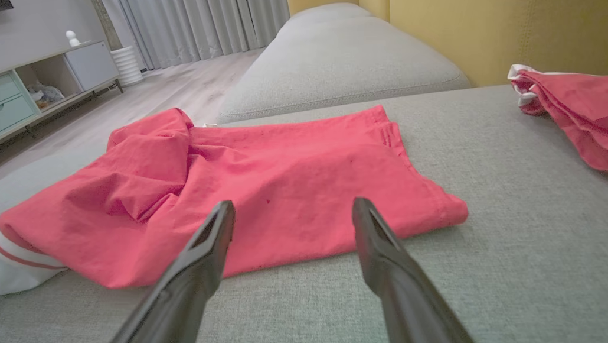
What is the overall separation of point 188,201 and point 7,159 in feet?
7.915

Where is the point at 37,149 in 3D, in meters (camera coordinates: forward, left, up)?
(1.807, 1.761, 0.150)

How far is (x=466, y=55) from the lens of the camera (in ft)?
2.195

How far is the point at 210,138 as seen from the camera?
31.4 centimetres

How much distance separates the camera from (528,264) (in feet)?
0.563

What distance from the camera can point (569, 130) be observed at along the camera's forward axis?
24.1 cm

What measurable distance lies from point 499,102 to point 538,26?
9.82 inches

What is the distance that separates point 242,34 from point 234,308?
3.816 m

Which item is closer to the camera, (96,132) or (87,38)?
(96,132)

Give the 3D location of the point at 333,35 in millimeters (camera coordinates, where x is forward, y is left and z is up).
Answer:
(1057, -104, 480)

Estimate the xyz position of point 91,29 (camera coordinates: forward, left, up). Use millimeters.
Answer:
(2906, 2185, 1467)

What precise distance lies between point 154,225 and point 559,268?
254mm

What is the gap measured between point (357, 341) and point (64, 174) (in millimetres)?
460

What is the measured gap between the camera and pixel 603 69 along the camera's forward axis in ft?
1.625

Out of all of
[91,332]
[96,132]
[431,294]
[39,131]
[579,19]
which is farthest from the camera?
[39,131]

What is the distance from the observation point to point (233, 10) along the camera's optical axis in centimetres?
338.6

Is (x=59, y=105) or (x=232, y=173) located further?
(x=59, y=105)

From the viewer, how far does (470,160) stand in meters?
0.256

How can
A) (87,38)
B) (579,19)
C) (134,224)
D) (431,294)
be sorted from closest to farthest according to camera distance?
(431,294), (134,224), (579,19), (87,38)

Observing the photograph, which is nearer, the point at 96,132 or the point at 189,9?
the point at 96,132

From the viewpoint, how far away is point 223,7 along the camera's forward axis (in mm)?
3366

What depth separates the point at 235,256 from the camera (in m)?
0.199

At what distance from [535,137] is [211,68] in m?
3.179
